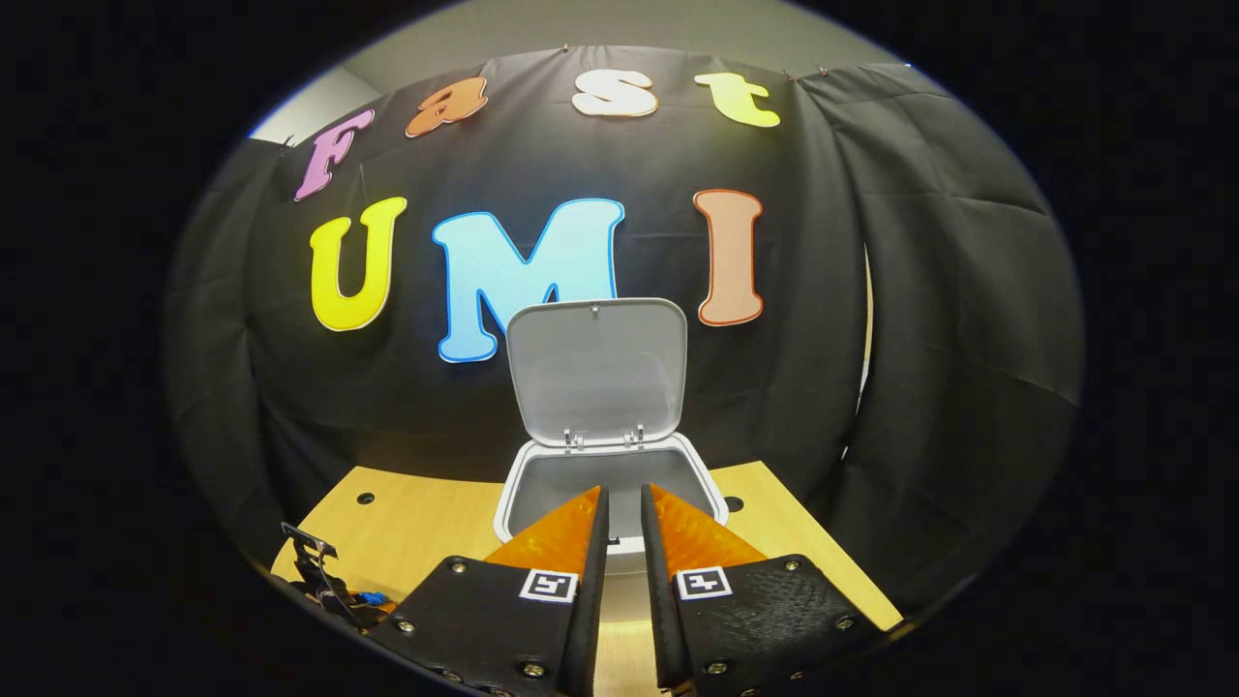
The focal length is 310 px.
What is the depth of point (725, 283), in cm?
54.0
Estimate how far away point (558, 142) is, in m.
0.439
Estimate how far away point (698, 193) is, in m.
0.482
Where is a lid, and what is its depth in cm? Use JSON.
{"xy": [595, 349], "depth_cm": 31.9}
